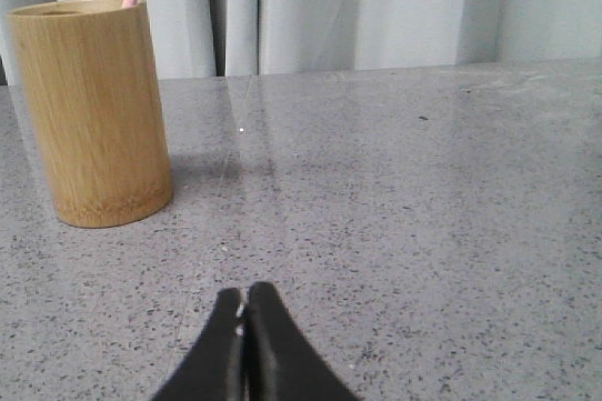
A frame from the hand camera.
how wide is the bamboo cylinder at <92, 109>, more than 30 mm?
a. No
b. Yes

b

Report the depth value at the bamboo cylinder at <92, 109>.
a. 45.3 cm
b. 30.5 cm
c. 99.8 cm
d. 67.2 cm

b

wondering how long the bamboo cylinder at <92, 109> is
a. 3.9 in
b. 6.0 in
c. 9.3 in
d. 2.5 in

b

